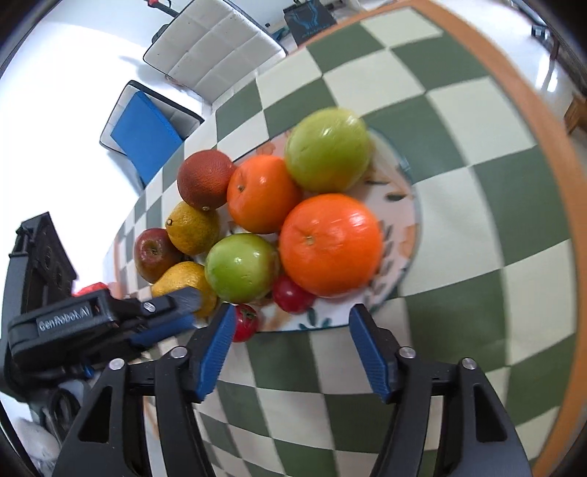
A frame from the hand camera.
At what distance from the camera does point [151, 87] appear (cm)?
107.9
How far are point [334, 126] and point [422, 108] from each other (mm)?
96
